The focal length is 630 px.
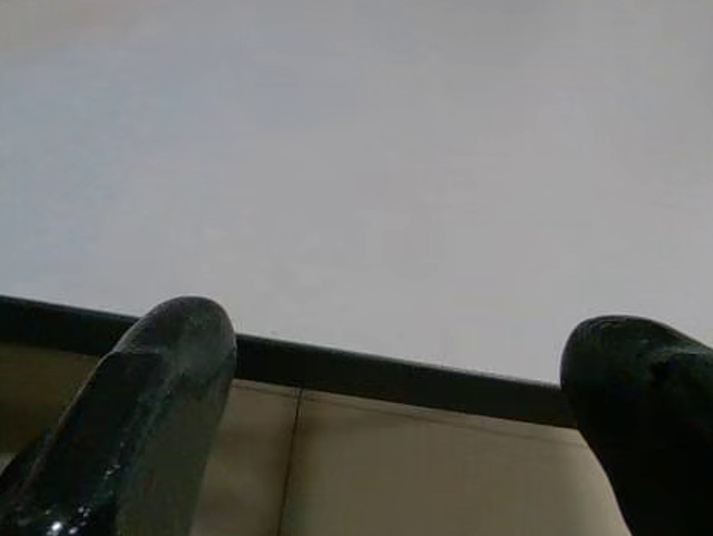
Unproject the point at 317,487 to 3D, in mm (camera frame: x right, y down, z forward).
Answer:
(-53, 298, 836)

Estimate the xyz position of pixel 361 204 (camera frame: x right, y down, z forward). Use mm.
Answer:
(2, -25, 253)

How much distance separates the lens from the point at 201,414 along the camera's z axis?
8.2 cm

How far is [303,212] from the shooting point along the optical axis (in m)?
0.24

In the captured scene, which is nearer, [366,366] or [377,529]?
[366,366]

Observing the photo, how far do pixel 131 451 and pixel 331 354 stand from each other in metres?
0.14

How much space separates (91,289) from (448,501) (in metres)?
0.74

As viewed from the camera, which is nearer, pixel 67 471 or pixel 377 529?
pixel 67 471

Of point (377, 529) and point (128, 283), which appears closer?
point (128, 283)

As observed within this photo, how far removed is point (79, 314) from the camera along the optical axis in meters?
0.19

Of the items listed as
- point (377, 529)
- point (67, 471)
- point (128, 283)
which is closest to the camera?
point (67, 471)

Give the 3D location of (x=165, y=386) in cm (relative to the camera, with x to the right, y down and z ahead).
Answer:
(-2.1, 1.3, 7.0)

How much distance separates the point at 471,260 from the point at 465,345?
4.2cm

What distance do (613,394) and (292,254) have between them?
15.3cm

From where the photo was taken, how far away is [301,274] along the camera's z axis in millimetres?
219

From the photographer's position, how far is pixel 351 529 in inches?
31.99

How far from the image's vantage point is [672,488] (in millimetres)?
73

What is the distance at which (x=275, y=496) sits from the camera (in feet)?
2.71

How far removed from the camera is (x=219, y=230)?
22.7cm

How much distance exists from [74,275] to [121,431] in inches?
6.07

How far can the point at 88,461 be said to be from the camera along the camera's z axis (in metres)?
0.06

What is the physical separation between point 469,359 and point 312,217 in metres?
0.08

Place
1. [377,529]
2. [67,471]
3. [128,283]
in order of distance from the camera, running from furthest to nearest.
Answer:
[377,529], [128,283], [67,471]
